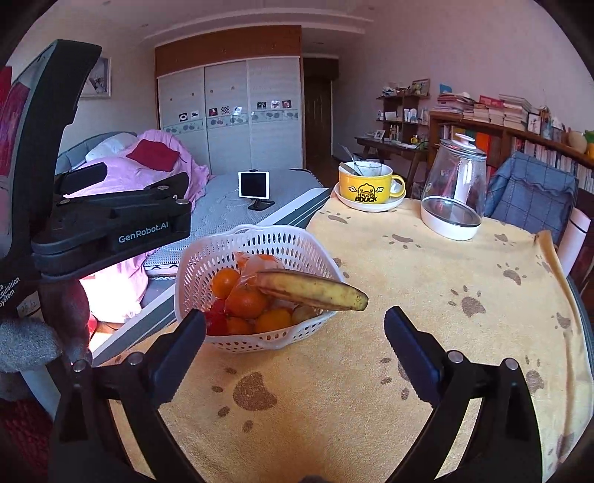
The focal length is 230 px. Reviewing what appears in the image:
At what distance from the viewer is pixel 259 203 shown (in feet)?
4.889

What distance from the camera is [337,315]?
26.5 centimetres

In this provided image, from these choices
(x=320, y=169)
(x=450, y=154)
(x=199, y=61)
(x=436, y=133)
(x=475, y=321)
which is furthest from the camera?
(x=320, y=169)

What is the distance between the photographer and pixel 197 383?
0.600 feet

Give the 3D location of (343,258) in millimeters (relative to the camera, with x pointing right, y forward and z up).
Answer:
(77, 359, -21)

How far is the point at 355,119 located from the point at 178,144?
3.139 m

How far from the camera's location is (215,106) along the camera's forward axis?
2.951 m

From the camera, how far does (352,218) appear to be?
47.9 centimetres

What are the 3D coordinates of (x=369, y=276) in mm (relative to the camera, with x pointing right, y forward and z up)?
(108, 318, -46)

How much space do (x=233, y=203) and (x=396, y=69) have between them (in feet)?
8.681

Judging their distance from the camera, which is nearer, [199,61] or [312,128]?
[199,61]

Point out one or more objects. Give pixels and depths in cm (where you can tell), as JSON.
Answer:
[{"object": "yellow duck mug", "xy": [365, 183], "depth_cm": 47.2}, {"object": "spotted banana", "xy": [312, 290], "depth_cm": 17.5}, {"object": "blue-covered chair", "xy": [531, 193]}, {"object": "white perforated basket", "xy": [260, 232], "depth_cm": 30.1}, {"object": "glass kettle", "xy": [454, 189]}, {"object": "yellow paw-print cloth", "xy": [426, 297], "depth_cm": 27.4}]

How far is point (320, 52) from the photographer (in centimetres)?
358.6

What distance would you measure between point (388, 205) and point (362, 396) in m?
0.399

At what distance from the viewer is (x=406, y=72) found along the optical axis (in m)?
1.891

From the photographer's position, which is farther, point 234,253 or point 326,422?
point 234,253

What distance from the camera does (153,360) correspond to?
0.064 meters

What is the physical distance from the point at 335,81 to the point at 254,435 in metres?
5.859
